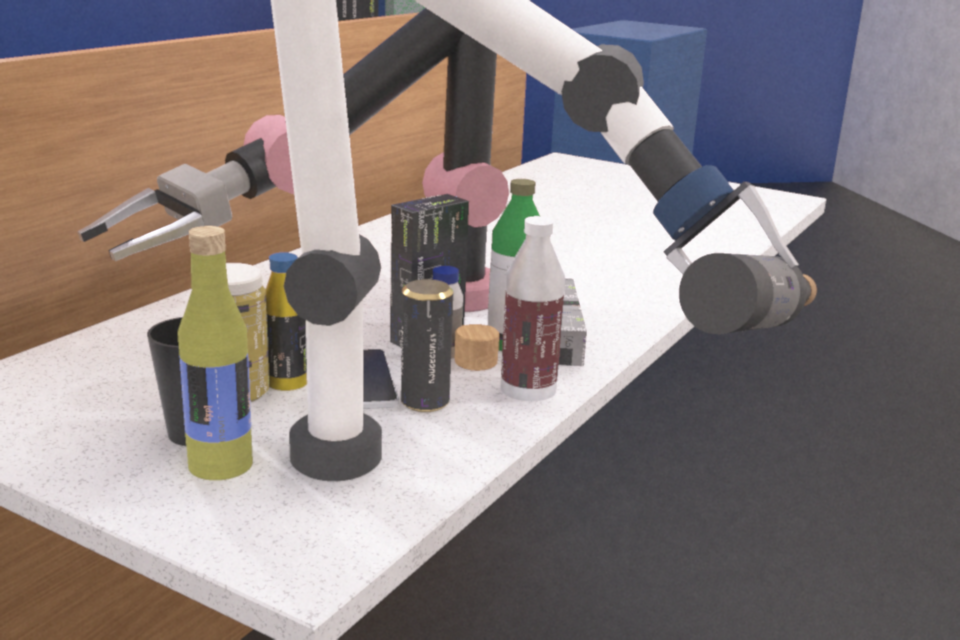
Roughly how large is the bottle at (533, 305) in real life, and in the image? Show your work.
Real size: about 20.3 cm
Opposite edges: (528, 400), (539, 217)
Size in the image = sqrt((539 - 528)^2 + (400 - 217)^2) = 183 px
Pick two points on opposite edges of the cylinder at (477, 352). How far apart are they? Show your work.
Real size: about 5.5 cm
Opposite edges: (477, 324), (477, 370)
Size in the image = 370 - 324 = 46 px
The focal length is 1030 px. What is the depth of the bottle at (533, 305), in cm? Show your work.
Depth = focal length * real size / size in the image = 1030 * 20.3 / 183 = 114.3 cm
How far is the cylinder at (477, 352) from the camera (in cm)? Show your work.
Depth = focal length * real size / size in the image = 1030 * 5.5 / 46 = 123.2 cm
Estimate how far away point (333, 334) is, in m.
0.920
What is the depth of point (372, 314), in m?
1.348
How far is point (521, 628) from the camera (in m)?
1.895
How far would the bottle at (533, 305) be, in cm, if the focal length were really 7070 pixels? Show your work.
Depth = focal length * real size / size in the image = 7070 * 20.3 / 183 = 784.3 cm
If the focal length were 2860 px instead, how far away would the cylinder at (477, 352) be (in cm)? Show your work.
Depth = focal length * real size / size in the image = 2860 * 5.5 / 46 = 342.0 cm
